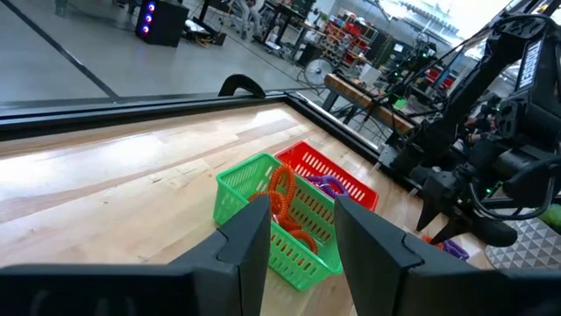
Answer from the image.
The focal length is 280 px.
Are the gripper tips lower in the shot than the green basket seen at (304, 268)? no
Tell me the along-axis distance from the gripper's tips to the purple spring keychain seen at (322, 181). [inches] 11.1 in
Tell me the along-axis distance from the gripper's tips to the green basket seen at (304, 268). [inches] 4.8 in
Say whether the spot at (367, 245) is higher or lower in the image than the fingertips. lower
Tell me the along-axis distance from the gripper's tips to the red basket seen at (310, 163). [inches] 13.3 in
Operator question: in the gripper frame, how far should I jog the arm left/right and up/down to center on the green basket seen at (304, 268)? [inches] right 0.4 in, down 5.2 in
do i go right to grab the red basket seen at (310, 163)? yes
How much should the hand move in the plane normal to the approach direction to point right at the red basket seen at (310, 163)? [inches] right 1.3 in, down 4.2 in
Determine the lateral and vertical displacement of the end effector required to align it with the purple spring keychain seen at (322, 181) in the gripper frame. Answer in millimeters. right 46 mm, down 113 mm
